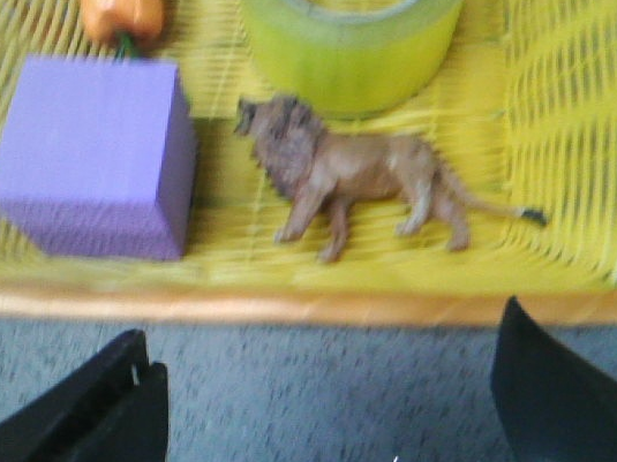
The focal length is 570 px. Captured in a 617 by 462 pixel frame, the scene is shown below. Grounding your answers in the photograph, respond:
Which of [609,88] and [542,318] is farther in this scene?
[609,88]

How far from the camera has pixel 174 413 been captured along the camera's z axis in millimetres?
246

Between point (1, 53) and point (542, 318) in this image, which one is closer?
point (542, 318)

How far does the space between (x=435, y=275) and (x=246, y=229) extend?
0.091 meters

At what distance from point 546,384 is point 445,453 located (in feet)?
0.523

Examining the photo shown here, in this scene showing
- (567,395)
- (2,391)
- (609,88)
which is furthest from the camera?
(2,391)

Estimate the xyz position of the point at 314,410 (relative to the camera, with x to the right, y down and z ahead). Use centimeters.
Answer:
(0.2, 7.6, 24.4)

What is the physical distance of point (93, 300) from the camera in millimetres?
193

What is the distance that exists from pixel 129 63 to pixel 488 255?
168 mm

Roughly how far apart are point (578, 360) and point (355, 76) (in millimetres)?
187

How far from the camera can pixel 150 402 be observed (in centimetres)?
11.0

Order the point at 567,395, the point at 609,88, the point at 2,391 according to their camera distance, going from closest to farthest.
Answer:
the point at 567,395
the point at 609,88
the point at 2,391

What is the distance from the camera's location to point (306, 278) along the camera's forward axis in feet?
0.785

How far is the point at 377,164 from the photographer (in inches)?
9.44

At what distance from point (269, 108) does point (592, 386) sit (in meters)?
0.193

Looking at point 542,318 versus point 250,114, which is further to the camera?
point 250,114

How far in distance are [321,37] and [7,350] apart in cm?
19.5

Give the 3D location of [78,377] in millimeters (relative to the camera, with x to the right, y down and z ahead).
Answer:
(-37, 24, 94)

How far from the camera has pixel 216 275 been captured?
0.243 m

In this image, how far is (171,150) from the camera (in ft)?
0.729

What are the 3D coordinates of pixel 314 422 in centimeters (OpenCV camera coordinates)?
(0.2, 8.0, 24.2)

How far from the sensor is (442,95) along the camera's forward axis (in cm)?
29.0

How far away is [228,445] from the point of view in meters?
0.240
